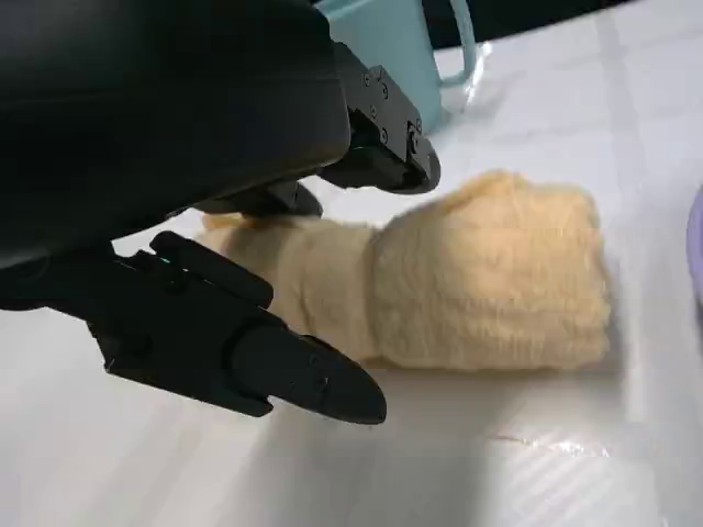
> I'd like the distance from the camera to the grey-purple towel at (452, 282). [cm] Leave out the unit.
not in the image
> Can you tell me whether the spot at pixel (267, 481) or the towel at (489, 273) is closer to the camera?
towel at (489, 273)
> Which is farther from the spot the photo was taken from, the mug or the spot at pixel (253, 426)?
mug
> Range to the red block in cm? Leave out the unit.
red block not visible
